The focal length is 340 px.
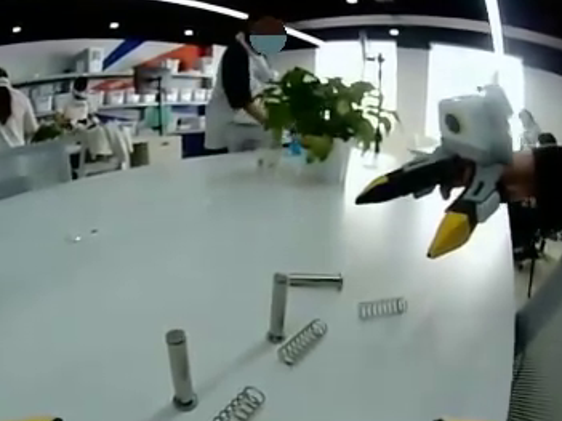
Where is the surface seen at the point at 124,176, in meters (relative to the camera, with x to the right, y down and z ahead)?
(-0.512, -0.128, 1.035)

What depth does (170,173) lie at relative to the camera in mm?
1079

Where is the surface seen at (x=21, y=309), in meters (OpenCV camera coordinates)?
(-0.275, 0.095, 0.270)

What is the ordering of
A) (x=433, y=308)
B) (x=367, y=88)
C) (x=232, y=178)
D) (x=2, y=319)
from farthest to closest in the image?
(x=232, y=178), (x=367, y=88), (x=433, y=308), (x=2, y=319)

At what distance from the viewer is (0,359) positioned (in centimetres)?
19.2

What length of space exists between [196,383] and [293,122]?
75.0cm

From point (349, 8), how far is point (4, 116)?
4332 mm

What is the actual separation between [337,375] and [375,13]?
492.0 cm

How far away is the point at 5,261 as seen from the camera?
37.9 centimetres

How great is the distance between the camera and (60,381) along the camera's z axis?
7.37 inches

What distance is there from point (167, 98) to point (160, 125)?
38.9cm

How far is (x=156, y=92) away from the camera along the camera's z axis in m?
3.58

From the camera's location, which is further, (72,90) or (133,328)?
(72,90)

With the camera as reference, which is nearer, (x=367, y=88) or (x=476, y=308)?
(x=476, y=308)

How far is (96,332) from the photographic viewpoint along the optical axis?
256 mm

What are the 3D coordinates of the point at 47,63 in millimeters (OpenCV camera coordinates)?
(-2773, -2044, 3228)

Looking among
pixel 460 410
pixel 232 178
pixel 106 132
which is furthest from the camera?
pixel 106 132

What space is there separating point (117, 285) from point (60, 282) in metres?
0.08

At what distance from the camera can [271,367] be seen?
0.24 meters

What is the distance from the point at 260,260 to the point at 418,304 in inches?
8.18

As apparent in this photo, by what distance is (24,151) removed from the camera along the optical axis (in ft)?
2.96

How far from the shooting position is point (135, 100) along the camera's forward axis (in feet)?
11.91
